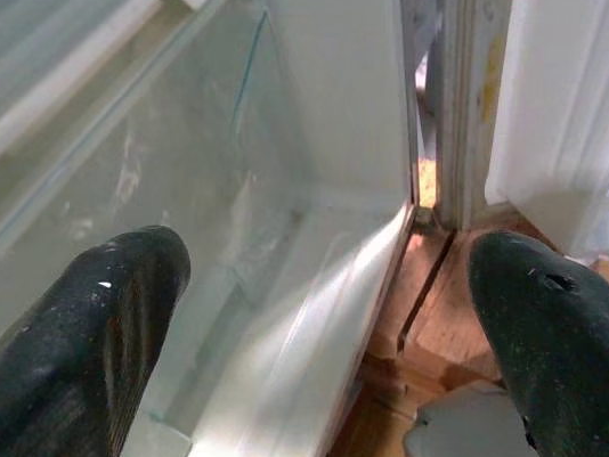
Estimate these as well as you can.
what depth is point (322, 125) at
~368 mm
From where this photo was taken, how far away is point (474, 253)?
~100 mm
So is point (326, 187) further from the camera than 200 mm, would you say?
yes
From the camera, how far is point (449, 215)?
~419 mm
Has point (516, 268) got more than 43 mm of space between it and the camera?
yes
